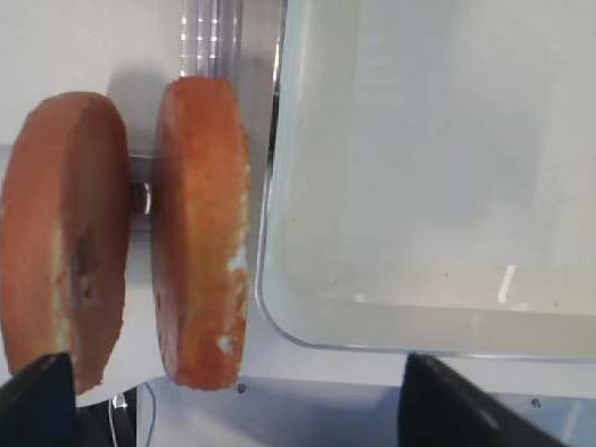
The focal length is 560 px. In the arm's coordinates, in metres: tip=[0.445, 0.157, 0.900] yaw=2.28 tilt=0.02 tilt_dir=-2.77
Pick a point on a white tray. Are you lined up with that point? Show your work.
White tray: at (431, 210)
Spot straight below the gripper: (236, 319)
Gap right in the image: about 0.084 m
Gap up in the image: about 0.001 m
Image right, in the arm's axes = (cos(yaw), sin(yaw)) = (cos(2.28), sin(2.28)) = (-0.651, 0.759)
Image up, in the arm's axes = (-sin(yaw), cos(yaw)) = (-0.759, -0.651)
Move = gap right * image right + gap up * image up = 0.084 * (-0.651, 0.759) + 0.001 * (-0.759, -0.651) = (-0.055, 0.063) m
New position = tip + move = (0.445, 0.157) + (-0.055, 0.063) = (0.390, 0.220) m
Distance to move = sqrt((-0.055)^2 + 0.063^2) = 0.084 m
Lined up (within 0.02 m)? 0.084 >= 0.02, so no
